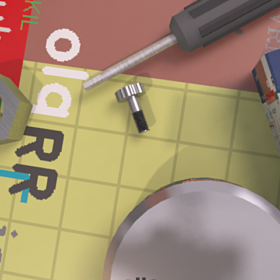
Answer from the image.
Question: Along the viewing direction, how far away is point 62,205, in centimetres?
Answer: 20.6 cm

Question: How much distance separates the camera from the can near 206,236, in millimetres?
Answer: 163 mm

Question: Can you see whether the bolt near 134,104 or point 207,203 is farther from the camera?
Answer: the bolt near 134,104

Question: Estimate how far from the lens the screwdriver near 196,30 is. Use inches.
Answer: 7.3 in

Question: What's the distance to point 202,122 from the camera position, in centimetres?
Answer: 20.0 cm

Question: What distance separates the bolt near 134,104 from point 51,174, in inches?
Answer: 2.2 in

